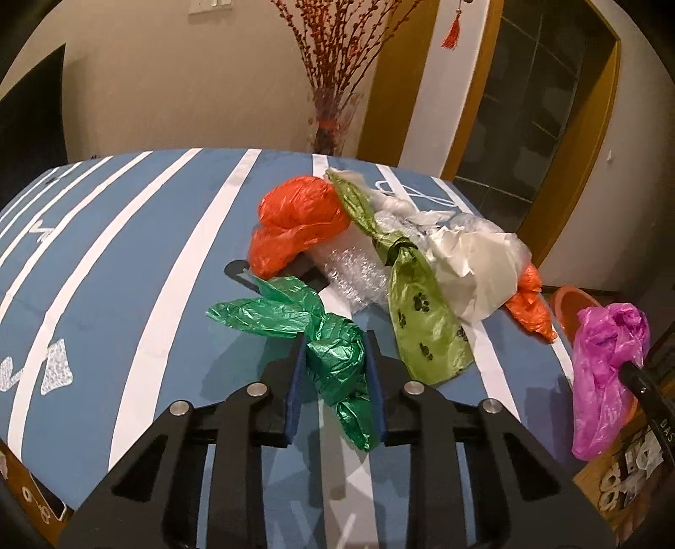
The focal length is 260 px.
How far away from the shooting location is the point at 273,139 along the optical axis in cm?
82.0

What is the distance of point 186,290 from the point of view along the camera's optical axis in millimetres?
187

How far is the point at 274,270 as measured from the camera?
20.1 centimetres

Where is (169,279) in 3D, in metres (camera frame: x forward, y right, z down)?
(0.191, -0.144, 0.005)

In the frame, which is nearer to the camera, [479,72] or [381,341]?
[381,341]

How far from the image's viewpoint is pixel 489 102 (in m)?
0.948

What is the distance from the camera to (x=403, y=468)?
0.391 ft

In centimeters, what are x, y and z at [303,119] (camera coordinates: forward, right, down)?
(78.3, -11.2, -53.5)

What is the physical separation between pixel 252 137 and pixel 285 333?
0.895 metres

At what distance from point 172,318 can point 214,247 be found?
0.292 feet

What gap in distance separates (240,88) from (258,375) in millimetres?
909

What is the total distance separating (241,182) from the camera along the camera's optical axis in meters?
0.341

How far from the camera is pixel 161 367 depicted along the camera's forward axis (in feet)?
0.445

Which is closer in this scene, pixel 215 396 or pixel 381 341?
pixel 215 396

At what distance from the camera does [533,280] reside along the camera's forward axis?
0.799 feet

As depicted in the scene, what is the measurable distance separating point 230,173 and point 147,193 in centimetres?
13.4

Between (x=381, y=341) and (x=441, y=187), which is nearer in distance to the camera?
(x=381, y=341)

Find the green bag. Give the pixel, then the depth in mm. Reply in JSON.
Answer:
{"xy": [333, 359], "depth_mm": 113}
